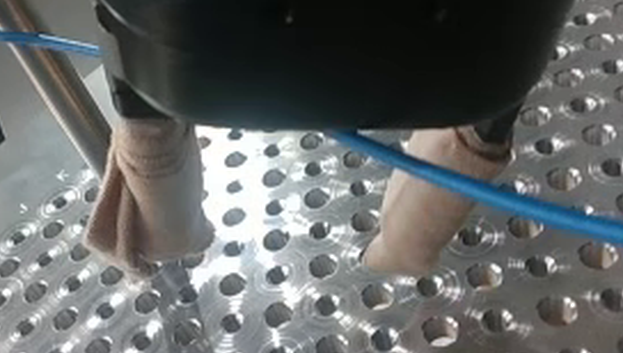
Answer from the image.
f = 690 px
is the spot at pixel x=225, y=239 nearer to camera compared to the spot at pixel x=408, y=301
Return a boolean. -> False
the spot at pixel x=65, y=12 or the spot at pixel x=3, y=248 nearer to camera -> The spot at pixel x=3, y=248.
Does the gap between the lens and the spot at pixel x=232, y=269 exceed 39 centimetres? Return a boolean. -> False
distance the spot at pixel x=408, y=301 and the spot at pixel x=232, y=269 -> 5.6 centimetres.
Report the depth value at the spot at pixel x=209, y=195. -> 23.7 centimetres.
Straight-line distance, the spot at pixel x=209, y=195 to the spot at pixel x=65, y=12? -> 190.5 centimetres.
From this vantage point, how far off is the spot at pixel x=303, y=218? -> 21.7 centimetres.
